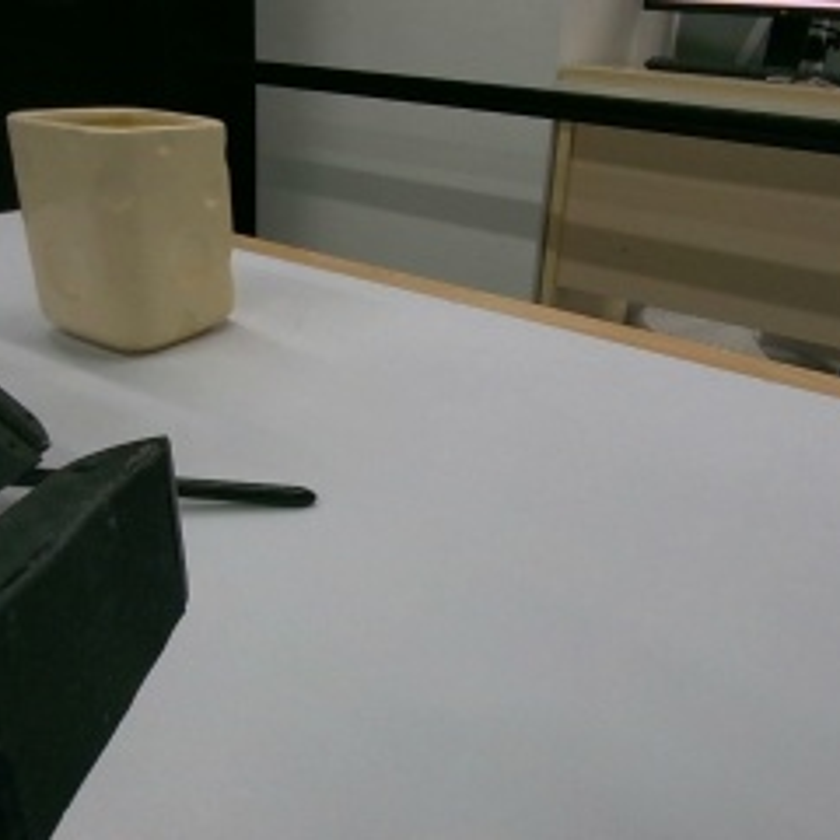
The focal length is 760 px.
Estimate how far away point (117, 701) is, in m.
0.077
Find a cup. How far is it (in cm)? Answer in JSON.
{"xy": [120, 166], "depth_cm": 34.0}
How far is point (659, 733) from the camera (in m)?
0.193
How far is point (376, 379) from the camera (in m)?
0.380
